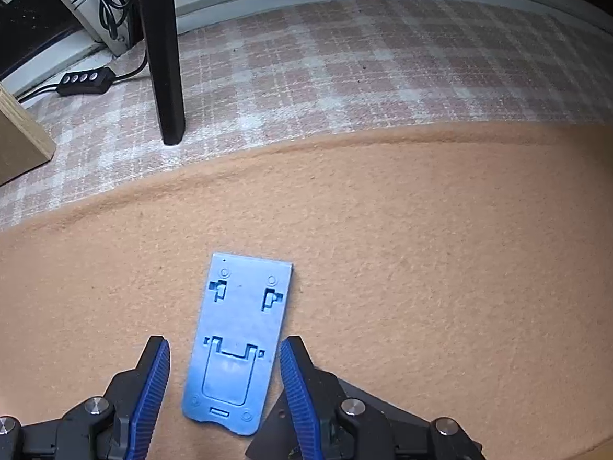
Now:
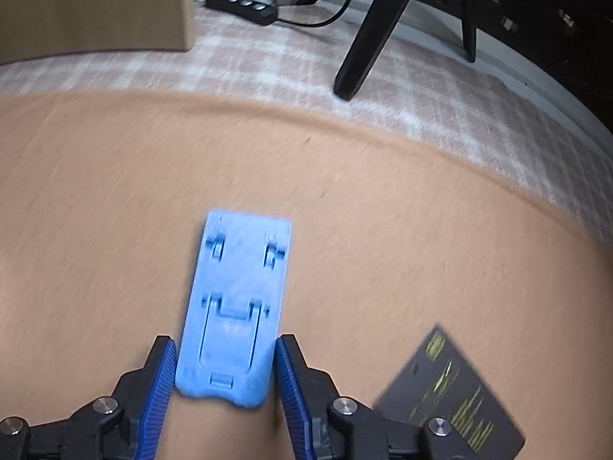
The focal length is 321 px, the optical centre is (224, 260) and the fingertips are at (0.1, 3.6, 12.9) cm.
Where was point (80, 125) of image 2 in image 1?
[3, 267]
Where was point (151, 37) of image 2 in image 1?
[21, 161]
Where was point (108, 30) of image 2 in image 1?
out of view
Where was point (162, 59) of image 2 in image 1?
[37, 176]
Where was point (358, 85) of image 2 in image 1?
[180, 121]
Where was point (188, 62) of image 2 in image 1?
[53, 171]
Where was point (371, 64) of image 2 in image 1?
[176, 94]
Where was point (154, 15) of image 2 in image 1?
[9, 146]
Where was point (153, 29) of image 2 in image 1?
[17, 155]
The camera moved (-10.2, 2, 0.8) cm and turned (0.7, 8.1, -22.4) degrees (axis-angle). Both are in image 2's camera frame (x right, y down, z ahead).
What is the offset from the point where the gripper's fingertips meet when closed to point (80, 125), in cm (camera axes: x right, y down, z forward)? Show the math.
Match in image 1: (3, 267)
Lens distortion: too large to triangulate
Depth by eye ≈ 17.6 cm
Right of the camera ≈ -9.1 cm
Down from the camera ≈ -8.5 cm
From the fingertips = (right, down, depth) − fingertips = (-9.1, -8.5, 17.6) − (0.1, 3.6, 12.9) = (-9.2, -12.1, 4.7) cm
Between the fingers? no
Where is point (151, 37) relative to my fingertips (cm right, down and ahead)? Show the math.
Match in image 1: (21, 161)
Lens distortion: too large to triangulate
Depth by eye ≈ 19.2 cm
Right of the camera ≈ -5.5 cm
Down from the camera ≈ -16.6 cm
From the fingertips = (right, down, depth) − fingertips = (-5.5, -16.6, 19.2) − (0.1, 3.6, 12.9) = (-5.6, -20.2, 6.3) cm
Between the fingers? no
